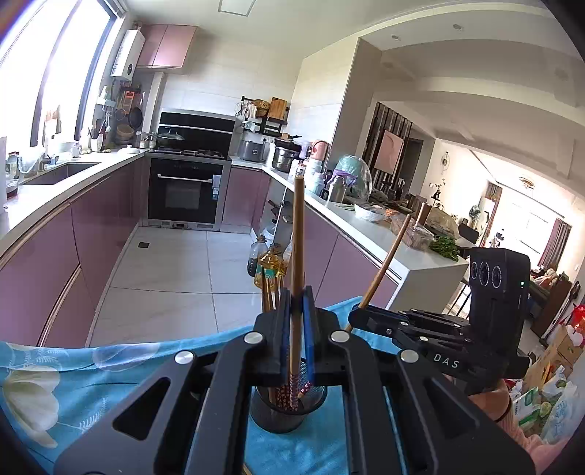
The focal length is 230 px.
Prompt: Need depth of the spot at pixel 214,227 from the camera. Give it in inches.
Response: 93.4

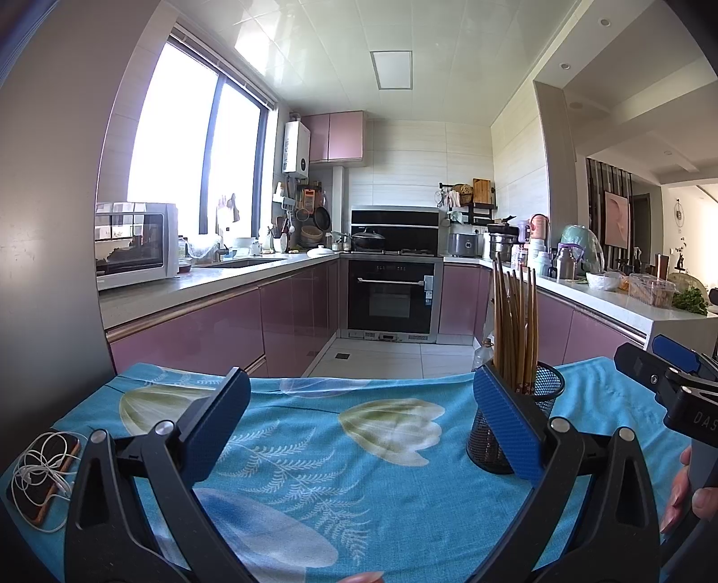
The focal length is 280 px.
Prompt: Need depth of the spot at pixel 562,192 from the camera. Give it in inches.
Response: 56.4

